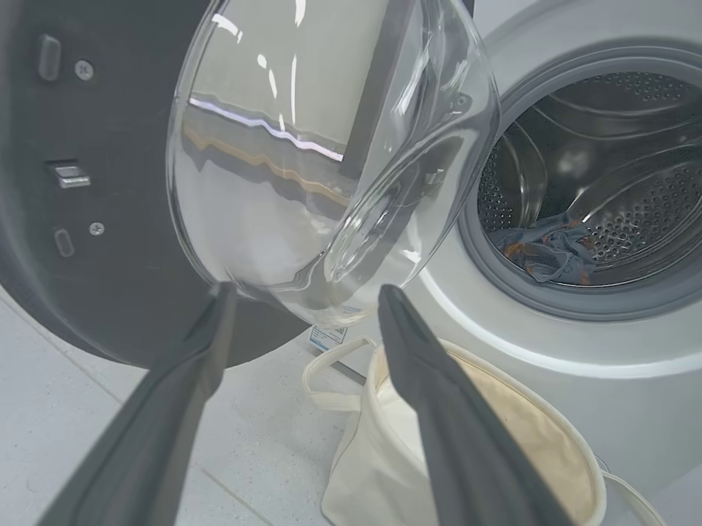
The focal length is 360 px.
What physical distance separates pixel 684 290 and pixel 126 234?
1.989ft

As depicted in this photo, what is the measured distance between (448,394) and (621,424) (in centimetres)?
64.1

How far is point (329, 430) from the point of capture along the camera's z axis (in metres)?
0.634

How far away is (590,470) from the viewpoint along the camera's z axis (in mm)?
476

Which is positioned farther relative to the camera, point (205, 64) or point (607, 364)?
point (607, 364)

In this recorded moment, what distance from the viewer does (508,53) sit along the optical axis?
44.8 centimetres

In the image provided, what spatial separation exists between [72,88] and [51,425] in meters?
0.616

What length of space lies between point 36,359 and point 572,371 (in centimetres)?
89.9

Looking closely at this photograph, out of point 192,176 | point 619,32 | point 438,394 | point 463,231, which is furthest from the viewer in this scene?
point 463,231

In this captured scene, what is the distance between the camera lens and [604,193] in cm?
76.1

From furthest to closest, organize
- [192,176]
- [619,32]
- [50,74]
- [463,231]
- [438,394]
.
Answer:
[463,231] > [619,32] > [192,176] > [50,74] > [438,394]

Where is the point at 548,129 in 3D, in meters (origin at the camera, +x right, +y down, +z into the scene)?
(0.393, -0.268, 0.746)

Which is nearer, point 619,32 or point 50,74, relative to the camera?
point 50,74

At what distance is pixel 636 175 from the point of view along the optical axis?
72.8 centimetres

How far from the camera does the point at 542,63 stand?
1.439 ft

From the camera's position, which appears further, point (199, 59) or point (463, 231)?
point (463, 231)

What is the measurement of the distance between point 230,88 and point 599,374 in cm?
60.2

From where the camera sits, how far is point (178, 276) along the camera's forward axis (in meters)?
0.227

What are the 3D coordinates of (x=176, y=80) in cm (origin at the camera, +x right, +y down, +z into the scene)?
(-8.7, -9.1, 16.8)

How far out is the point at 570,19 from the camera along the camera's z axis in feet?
1.348

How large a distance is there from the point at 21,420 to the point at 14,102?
627 mm

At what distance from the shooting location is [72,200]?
0.507 ft

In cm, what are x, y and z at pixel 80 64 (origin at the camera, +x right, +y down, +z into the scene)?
(-11.2, -8.2, 13.3)
